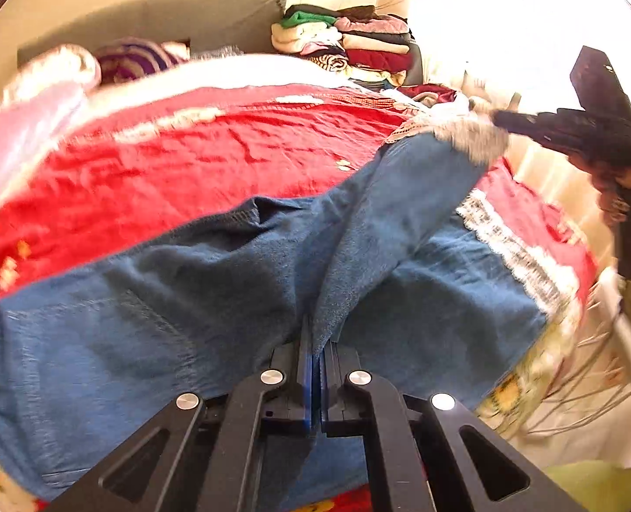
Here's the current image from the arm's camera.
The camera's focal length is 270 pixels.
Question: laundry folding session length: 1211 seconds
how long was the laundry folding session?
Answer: the session lasted 1211 seconds.

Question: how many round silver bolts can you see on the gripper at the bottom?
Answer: there are four round silver bolts on it.

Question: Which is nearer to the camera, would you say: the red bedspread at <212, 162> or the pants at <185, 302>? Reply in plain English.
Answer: Between the red bedspread at <212, 162> and the pants at <185, 302>, the one closer to the camera is the pants.

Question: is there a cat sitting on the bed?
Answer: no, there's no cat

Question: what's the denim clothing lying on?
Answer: a red floral bedspread

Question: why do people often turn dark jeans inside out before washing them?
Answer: it helps keep the color from fading.

